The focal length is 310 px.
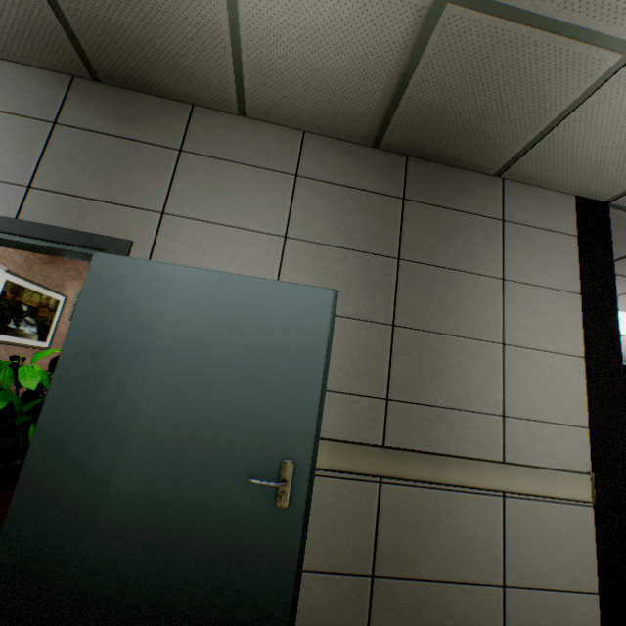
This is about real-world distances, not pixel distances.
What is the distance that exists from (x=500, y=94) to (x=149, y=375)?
2.58 metres

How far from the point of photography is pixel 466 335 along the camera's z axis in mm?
2180

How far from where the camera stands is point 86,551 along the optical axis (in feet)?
4.94

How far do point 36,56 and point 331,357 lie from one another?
2747 millimetres

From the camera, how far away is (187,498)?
1580mm

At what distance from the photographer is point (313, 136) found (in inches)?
92.5

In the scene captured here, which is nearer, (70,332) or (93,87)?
(70,332)

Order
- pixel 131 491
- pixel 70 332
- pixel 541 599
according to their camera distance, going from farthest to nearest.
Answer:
pixel 541 599
pixel 70 332
pixel 131 491

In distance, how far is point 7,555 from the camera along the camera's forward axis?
148cm

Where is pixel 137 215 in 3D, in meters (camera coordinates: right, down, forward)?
(-1.14, -0.63, 2.03)

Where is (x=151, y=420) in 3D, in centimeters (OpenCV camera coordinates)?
(-86, 57, 165)

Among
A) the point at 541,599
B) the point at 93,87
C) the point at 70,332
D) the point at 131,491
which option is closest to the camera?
the point at 131,491

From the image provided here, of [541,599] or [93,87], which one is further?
[93,87]

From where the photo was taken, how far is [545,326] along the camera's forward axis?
229 cm

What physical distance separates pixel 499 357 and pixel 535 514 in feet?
3.25

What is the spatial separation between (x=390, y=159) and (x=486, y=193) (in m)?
0.81

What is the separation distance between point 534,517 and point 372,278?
1837 millimetres

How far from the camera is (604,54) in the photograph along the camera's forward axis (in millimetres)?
1577

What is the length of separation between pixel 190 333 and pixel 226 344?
216 millimetres

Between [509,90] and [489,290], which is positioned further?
[489,290]

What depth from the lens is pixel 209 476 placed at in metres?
1.61

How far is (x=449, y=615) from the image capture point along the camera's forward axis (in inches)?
70.5

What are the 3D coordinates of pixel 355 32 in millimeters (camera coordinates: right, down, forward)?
(224, -1472, 1645)
